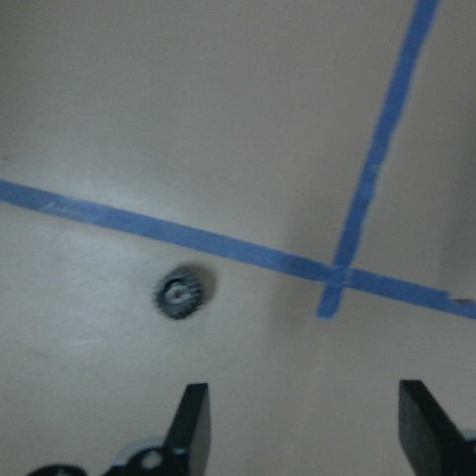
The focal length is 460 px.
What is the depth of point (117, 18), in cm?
20.3
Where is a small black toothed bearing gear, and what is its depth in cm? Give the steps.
Location: (179, 290)
Endpoints: (162, 310), (196, 277)
Span in the image = √((196 - 162)² + (310 - 277)²) = 47 px
Physical span ≈ 2.3 cm
Distance = focal length · physical span / span in the image = 460 · 2.3 / 47 = 22.5 cm
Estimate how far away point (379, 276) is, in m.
0.222
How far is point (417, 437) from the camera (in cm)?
13.6
